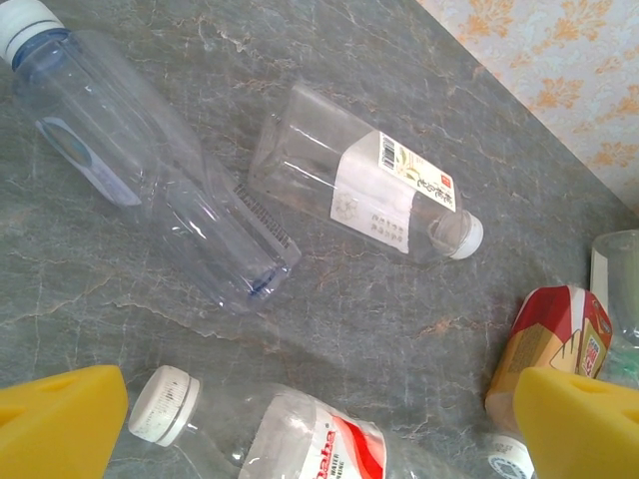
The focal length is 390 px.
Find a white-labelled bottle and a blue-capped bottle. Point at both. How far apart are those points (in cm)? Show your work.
White-labelled bottle: at (369, 185), depth ~ 26.5 cm
Blue-capped bottle: at (130, 150), depth ~ 18.1 cm
Offset in the image plane ~ 12.3 cm
Depth offset = 26.5 - 18.1 = 8.4 cm
Straight-line distance = sqrt(offset in the image plane**2 + depth offset**2) = sqrt(12.3**2 + 8.4**2) = 14.9 cm
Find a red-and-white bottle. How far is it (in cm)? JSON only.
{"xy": [300, 439], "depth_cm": 18.0}
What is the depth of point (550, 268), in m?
0.451
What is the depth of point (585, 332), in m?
0.333
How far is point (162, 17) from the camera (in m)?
0.260
